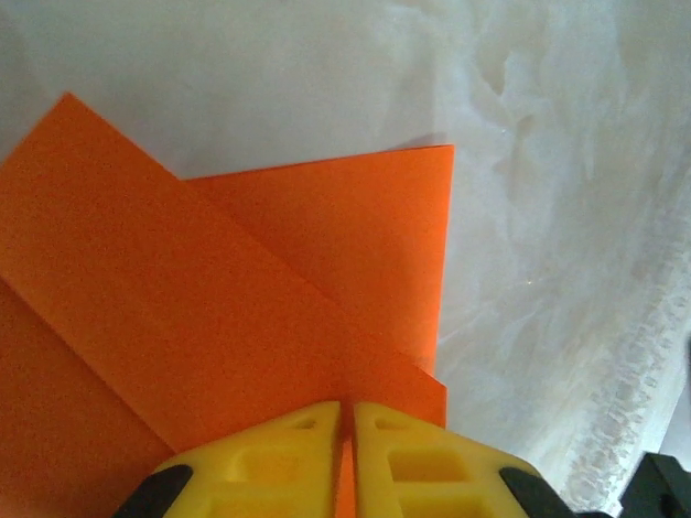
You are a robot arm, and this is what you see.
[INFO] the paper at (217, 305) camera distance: 67 mm
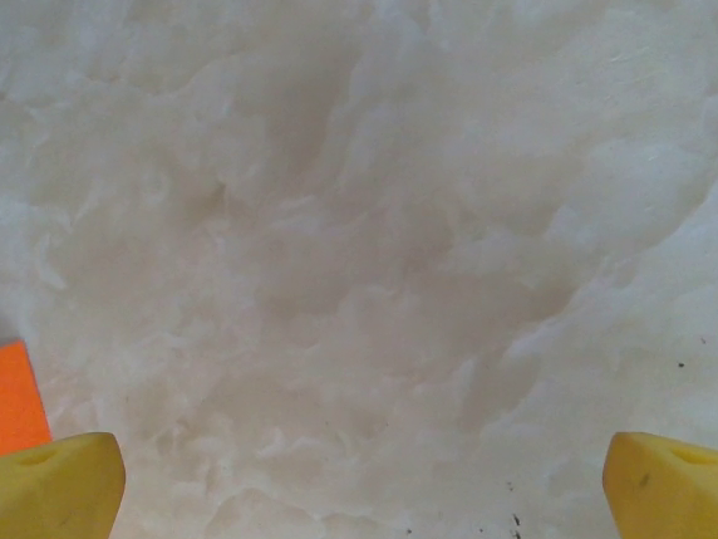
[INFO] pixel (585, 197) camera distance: 135 mm
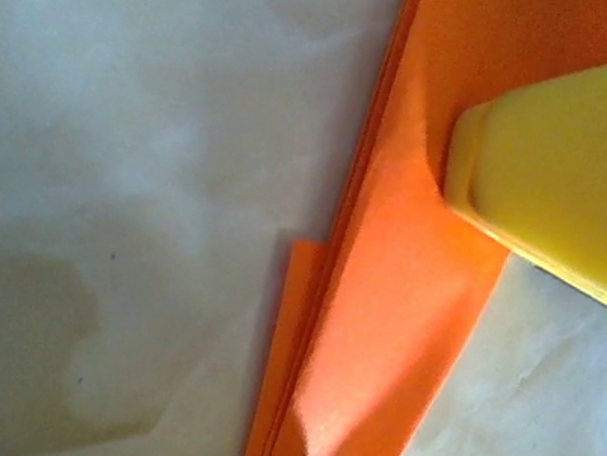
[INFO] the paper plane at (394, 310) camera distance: 92 mm
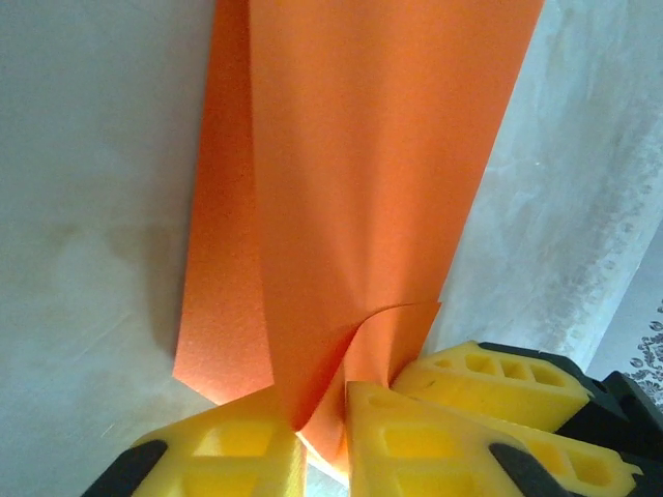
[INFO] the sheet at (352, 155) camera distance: 89 mm
